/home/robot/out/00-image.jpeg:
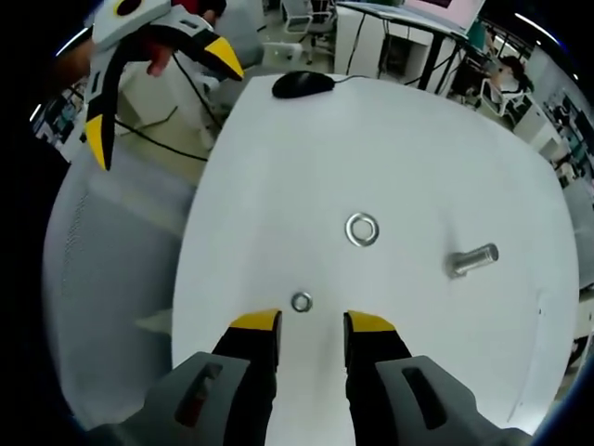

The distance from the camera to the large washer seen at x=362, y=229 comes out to 19.0 centimetres.
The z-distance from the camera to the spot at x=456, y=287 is 16.2 centimetres.
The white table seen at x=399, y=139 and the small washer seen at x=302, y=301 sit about 24.2 centimetres from each other.
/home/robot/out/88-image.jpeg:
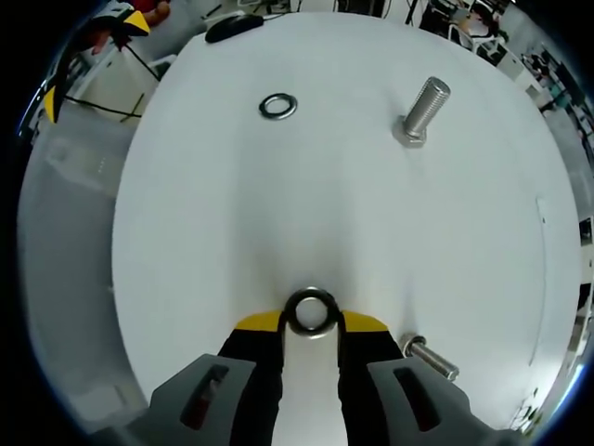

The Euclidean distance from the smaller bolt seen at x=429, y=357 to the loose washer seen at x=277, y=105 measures 22.6 centimetres.
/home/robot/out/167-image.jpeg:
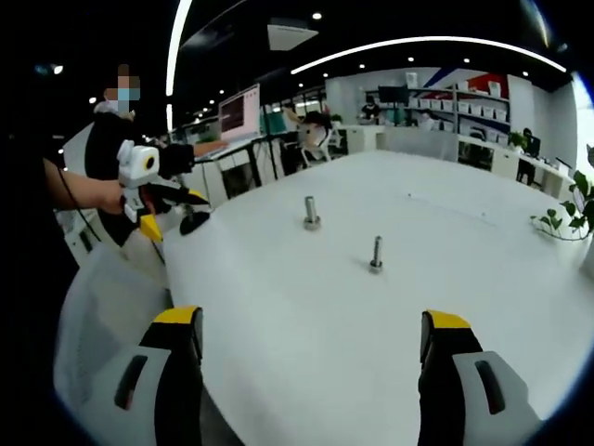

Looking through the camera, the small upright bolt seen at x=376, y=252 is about 26.7 centimetres away.
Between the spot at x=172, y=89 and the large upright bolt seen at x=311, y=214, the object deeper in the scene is the spot at x=172, y=89.
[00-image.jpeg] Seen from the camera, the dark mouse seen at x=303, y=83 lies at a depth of 25.9 centimetres.
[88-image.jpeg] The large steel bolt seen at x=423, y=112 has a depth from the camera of 10.5 centimetres.
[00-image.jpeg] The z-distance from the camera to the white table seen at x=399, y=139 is 23.4 centimetres.
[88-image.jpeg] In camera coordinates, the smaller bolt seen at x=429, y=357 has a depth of 8.5 centimetres.
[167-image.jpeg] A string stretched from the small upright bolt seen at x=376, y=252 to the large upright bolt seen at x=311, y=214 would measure 17.0 centimetres.
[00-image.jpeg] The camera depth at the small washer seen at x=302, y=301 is 16.9 centimetres.
